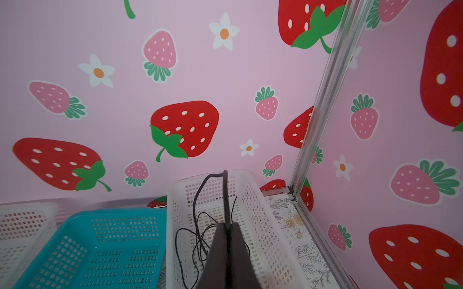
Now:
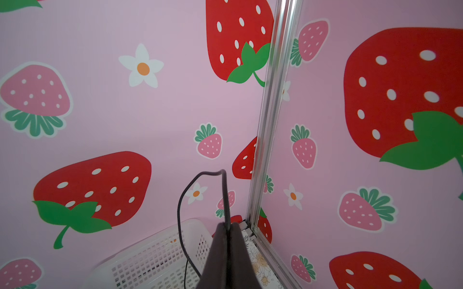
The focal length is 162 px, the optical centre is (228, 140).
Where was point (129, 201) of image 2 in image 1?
[201, 141]
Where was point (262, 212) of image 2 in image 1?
[306, 182]
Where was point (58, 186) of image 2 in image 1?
[162, 118]
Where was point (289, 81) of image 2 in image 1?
[360, 46]
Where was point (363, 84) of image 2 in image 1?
[452, 44]
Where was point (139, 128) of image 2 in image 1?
[214, 83]
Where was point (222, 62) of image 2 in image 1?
[290, 27]
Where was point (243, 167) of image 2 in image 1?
[294, 134]
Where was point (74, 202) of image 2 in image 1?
[169, 132]
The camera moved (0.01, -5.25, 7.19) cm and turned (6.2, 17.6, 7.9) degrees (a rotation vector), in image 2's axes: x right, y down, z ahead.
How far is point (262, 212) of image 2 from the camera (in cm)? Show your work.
In image 1: (306, 182)
Lens distortion: small, but non-square pixels can throw off triangulation
Depth by eye ≈ 57.1 cm
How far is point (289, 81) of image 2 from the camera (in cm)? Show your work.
In image 1: (360, 46)
Lens distortion: small, but non-square pixels can throw off triangulation
Depth by eye ≈ 37.7 cm
